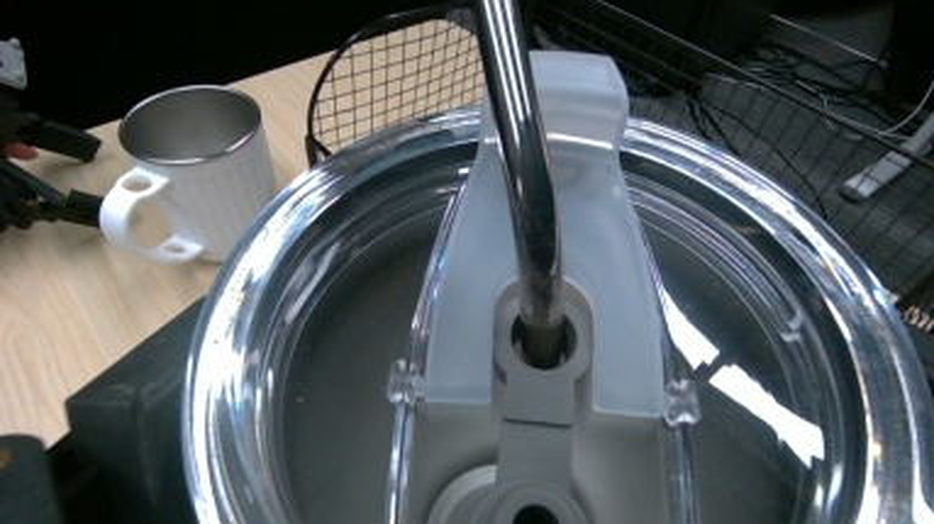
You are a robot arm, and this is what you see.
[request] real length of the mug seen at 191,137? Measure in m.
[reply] 0.121 metres
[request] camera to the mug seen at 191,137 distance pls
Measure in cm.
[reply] 37.6 centimetres
